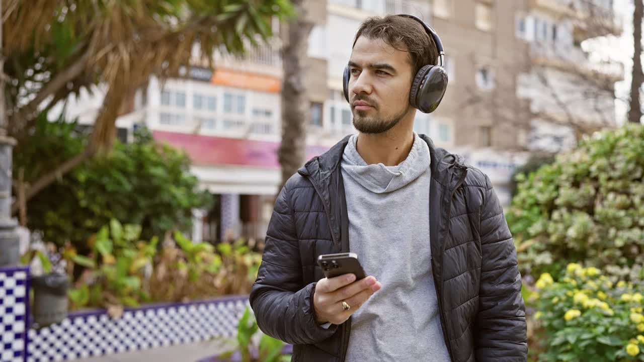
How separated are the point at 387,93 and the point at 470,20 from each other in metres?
27.2

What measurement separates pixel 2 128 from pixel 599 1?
44.8ft

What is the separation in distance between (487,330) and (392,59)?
846mm

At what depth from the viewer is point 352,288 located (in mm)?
1395

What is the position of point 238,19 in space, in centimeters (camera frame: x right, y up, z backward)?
(-95, 184, -682)

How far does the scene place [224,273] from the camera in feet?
23.8

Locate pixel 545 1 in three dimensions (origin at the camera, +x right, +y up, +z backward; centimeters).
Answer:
(1085, 872, -2905)

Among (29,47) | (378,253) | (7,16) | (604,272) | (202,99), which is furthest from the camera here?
(202,99)

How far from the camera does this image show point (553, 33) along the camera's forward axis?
2894cm

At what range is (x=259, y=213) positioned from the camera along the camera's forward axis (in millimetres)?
19391

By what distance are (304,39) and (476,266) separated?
770 centimetres

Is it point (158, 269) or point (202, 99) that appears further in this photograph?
point (202, 99)

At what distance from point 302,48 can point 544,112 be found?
8940 millimetres

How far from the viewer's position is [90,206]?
877 cm

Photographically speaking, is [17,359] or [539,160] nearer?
[17,359]

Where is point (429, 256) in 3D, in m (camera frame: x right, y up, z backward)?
(0.31, -0.22, -1.73)

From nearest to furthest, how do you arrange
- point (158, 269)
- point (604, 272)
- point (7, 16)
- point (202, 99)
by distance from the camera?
point (604, 272)
point (7, 16)
point (158, 269)
point (202, 99)

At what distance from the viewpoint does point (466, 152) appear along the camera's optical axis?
80.1 feet

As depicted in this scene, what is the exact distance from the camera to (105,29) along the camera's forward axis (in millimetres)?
6590

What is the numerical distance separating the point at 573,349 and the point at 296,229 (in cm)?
215

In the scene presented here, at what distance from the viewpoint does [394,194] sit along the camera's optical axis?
1752 mm

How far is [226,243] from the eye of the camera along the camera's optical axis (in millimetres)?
7551

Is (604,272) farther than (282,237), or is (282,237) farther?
(604,272)
